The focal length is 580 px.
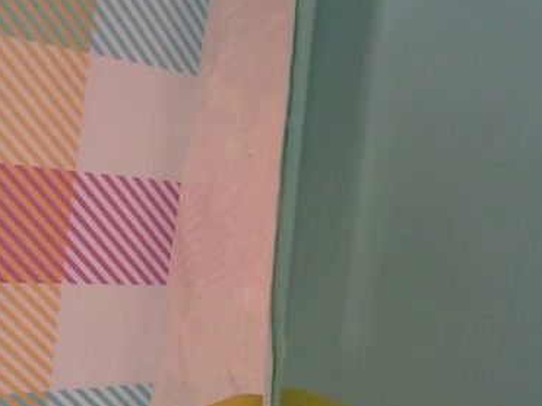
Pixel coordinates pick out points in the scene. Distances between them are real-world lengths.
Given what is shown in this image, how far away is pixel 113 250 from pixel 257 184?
0.159 m

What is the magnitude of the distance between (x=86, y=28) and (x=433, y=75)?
0.347 meters

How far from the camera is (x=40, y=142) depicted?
16.23 inches

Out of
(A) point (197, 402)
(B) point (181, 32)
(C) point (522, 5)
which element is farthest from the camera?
(B) point (181, 32)

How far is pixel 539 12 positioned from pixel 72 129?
1.180 ft

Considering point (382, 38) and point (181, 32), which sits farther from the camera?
point (181, 32)

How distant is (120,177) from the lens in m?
0.446

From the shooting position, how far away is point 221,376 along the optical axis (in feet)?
1.226

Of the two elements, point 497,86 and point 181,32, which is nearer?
point 497,86

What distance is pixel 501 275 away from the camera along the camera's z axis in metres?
0.132

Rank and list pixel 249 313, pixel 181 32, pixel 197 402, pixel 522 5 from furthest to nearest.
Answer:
pixel 181 32, pixel 197 402, pixel 249 313, pixel 522 5

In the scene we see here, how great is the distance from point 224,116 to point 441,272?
287mm

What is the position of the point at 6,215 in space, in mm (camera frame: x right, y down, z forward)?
(-190, 9, 409)

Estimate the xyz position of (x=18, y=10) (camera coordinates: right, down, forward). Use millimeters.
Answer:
(-174, -132, 391)

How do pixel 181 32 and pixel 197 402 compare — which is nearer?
pixel 197 402

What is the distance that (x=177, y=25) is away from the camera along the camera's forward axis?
1.471ft

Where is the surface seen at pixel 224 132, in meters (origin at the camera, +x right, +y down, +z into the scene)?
(-0.032, -0.049, 0.397)

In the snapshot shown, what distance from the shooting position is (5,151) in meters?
0.401

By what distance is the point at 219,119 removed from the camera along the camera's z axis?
40.5 cm

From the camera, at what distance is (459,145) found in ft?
0.428

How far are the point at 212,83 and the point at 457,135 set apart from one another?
30.9 centimetres

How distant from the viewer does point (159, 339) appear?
1.534 feet

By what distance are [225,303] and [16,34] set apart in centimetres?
23.4
